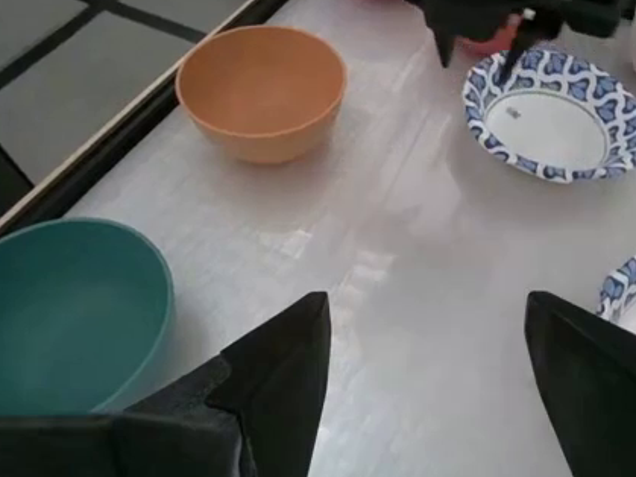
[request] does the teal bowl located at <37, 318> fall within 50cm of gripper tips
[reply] yep
